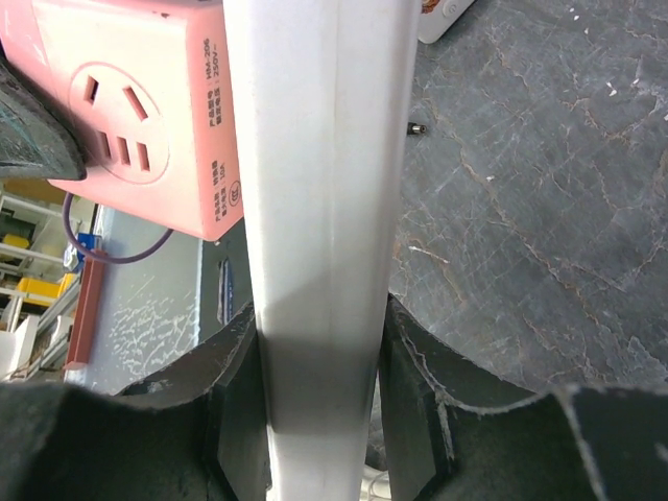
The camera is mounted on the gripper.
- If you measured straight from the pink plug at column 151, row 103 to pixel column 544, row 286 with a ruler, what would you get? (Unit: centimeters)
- About 20.1 cm.
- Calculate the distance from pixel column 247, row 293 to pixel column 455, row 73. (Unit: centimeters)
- Best guess: 25.9 cm.
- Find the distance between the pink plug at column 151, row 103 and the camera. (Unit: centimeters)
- It's 10.3 cm away.
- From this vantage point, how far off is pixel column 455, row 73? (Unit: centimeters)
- That's 31.7 cm.
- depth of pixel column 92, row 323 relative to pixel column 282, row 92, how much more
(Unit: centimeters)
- The gap is 66.1 cm.
